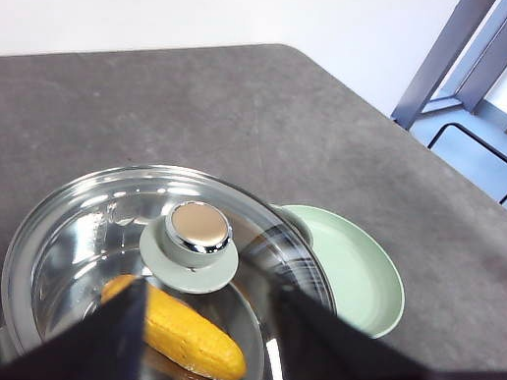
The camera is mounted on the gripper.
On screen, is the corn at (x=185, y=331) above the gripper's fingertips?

No.

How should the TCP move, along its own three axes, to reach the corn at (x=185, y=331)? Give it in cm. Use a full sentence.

The three-part move needed to put the fingertips on the corn at (x=185, y=331) is 1.8 cm to the left, 12.8 cm down and 15.0 cm forward.

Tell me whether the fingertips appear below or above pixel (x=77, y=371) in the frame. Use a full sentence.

The fingertips appear above pixel (x=77, y=371) in the frame.

